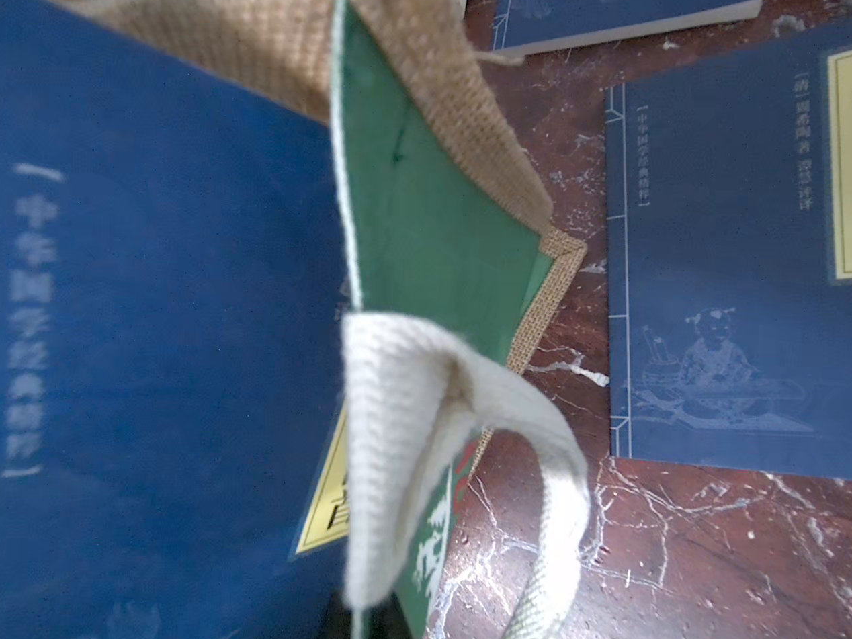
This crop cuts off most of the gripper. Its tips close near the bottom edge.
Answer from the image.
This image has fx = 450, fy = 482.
Tell me the distance between the camera and the navy book located at <812, 337>. (in centimetres) Leave out the unit.
19.6
Would the gripper have to move left or right to meet the navy book located at <812, 337>?
right
